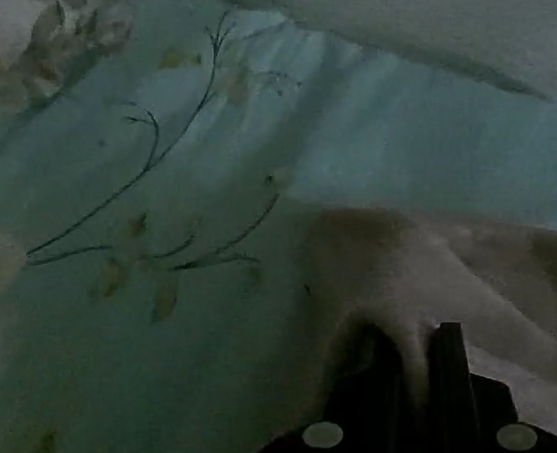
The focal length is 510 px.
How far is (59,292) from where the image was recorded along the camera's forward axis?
22.8 cm

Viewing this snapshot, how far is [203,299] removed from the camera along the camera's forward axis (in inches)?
9.22

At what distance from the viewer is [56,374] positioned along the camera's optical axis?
0.205 m

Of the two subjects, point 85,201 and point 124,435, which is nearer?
point 124,435

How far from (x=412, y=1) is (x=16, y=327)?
0.311m

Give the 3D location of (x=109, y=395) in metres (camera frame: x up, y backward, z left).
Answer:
(-0.070, -0.203, 0.075)

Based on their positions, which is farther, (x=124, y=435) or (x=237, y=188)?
(x=237, y=188)

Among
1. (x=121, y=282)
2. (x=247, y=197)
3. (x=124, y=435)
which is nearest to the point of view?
(x=124, y=435)

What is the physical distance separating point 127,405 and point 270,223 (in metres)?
0.114

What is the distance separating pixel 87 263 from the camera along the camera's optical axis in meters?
0.238

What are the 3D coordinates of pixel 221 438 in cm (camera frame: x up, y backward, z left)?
(-8.5, -19.7, 2.7)

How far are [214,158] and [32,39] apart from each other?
0.170m

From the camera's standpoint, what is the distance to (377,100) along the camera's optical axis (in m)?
0.320

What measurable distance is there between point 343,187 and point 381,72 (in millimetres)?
104

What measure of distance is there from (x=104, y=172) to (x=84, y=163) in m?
0.014

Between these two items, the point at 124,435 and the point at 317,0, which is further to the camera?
the point at 317,0

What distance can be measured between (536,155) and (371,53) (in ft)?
0.444

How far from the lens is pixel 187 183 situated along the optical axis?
0.885 feet

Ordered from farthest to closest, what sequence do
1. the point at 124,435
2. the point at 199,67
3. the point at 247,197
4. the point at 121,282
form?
the point at 199,67 → the point at 247,197 → the point at 121,282 → the point at 124,435

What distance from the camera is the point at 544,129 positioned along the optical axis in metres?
0.321

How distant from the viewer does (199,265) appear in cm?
24.4

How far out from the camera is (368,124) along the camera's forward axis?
30.7 centimetres

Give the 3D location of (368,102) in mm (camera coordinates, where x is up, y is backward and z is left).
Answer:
(79, -318, -56)
